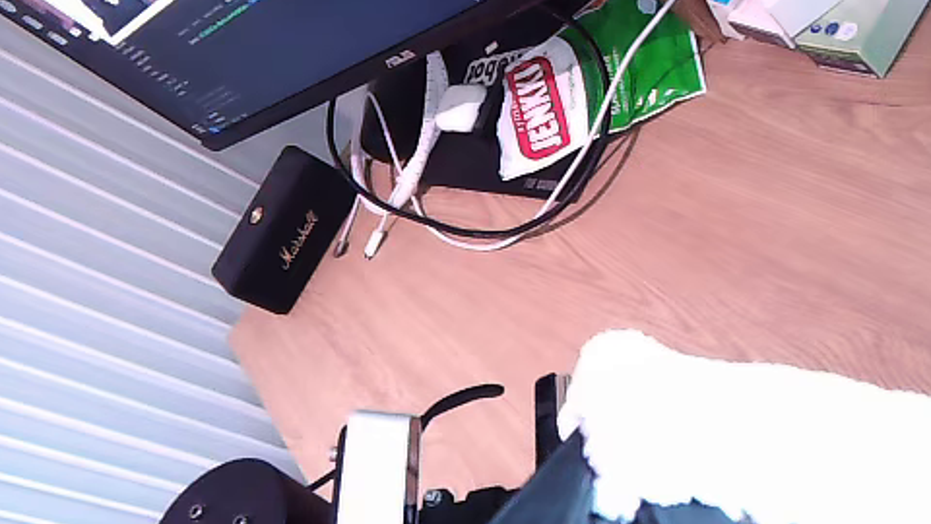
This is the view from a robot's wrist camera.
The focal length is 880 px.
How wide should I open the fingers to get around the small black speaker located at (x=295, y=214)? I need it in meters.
0.088m.

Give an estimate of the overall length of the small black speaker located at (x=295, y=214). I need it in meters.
0.158m.

